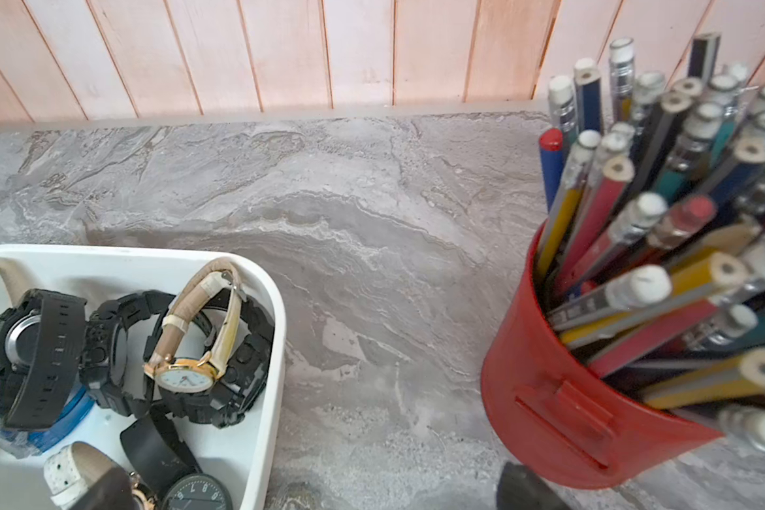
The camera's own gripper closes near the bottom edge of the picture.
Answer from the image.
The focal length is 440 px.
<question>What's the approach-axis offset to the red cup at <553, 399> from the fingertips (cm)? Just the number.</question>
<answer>7.2</answer>
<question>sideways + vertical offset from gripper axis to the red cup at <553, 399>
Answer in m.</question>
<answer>right: 0.094; down: 0.046</answer>
